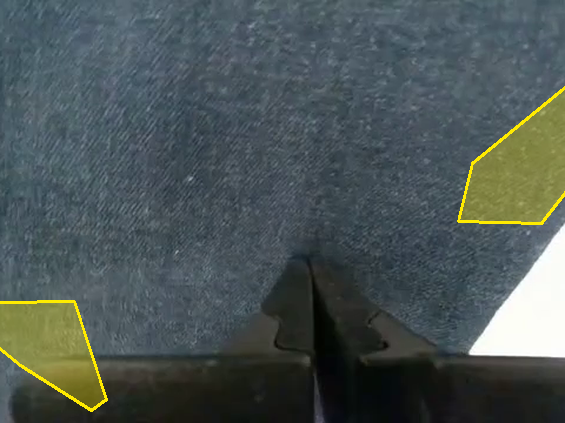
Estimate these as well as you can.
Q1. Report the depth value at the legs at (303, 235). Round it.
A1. Approximately 4 in

